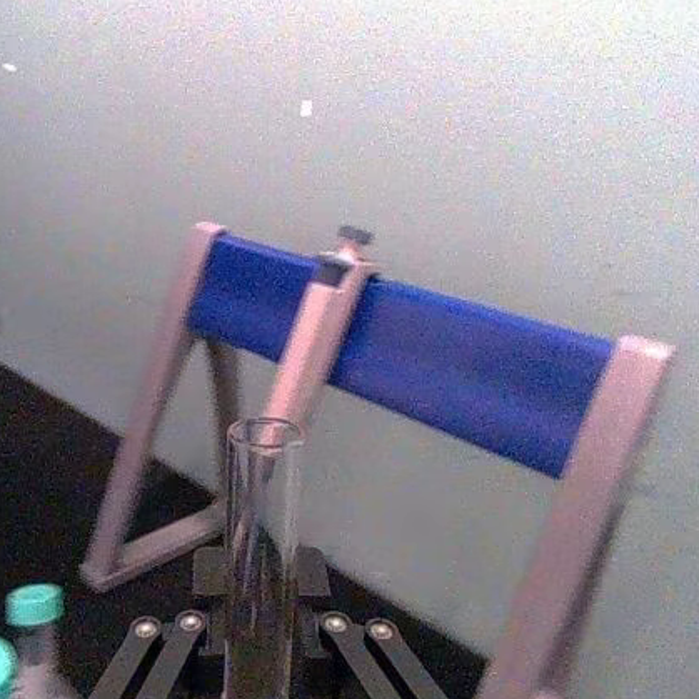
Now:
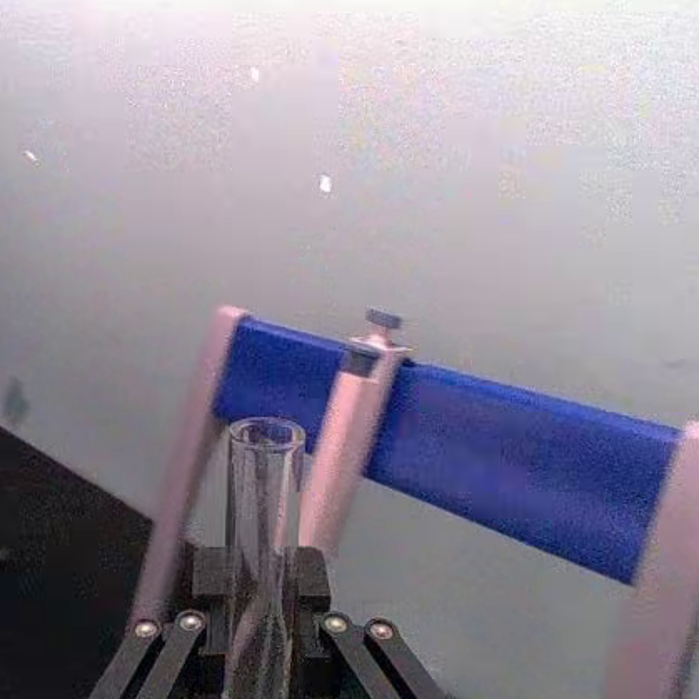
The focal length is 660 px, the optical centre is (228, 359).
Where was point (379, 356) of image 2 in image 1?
[348, 268]
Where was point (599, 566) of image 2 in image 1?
[532, 463]
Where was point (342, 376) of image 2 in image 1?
[312, 286]
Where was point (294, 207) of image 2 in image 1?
[274, 131]
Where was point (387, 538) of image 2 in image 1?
[345, 453]
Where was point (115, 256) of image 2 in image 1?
[94, 174]
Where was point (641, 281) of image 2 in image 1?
[597, 213]
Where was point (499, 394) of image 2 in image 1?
[457, 308]
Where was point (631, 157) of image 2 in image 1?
[598, 93]
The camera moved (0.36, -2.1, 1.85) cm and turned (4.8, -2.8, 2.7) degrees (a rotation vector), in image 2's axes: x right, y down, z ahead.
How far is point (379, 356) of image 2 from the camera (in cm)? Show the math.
Same point in image 1: (348, 268)
Lens distortion: small
Without the rotation = (348, 268) rotated by (-4.8, 2.8, -2.7) degrees = (377, 317)
Shift in y = 317 - 356 = -39 px
Pixels from centre = 317 - 359 = -42 px
Depth = (focal length · move down - pixels from centre · move ahead) / shift = (660 · (-2.1) - (-42) · 1.85) / (-39) = (-1386 - (-77.7)) / (-39) = -1308.3 / (-39) = 33.5 cm
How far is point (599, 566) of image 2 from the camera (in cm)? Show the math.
Same point in image 1: (532, 463)
Lens distortion: small
Without the rotation = (532, 463) rotated by (-4.8, 2.8, -2.7) degrees = (584, 508)
Shift in y = 508 - 566 = -58 px
Pixels from centre = 508 - 359 = 149 px
Depth = (focal length · move down - pixels from centre · move ahead) / shift = (660 · (-2.1) - 149 · 1.85) / (-58) = (-1386 - 275.65) / (-58) = -1661.65 / (-58) = 28.6 cm
